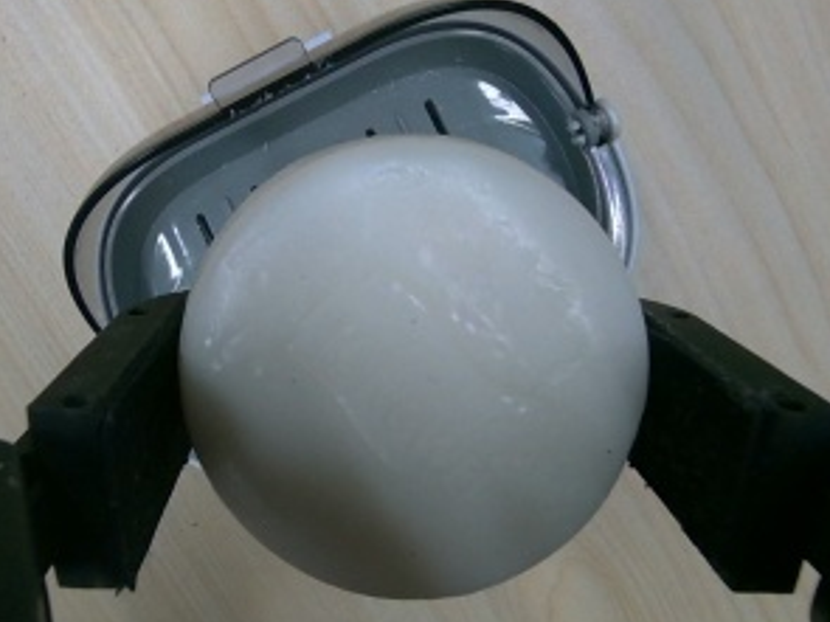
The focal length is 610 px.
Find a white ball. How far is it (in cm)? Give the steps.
Pixel: (412, 353)
Edge pixels: (249, 201), (575, 527)
Span in pixels = √((575 − 249)² + (527 − 201)²) = 461 px
Actual span ≈ 6.1 cm
Depth = focal length × actual span ÷ span in pixels = 610 × 6.1 ÷ 461 = 8.1 cm
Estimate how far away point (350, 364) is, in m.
0.075
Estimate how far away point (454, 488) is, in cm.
7.7
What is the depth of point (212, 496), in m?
0.205
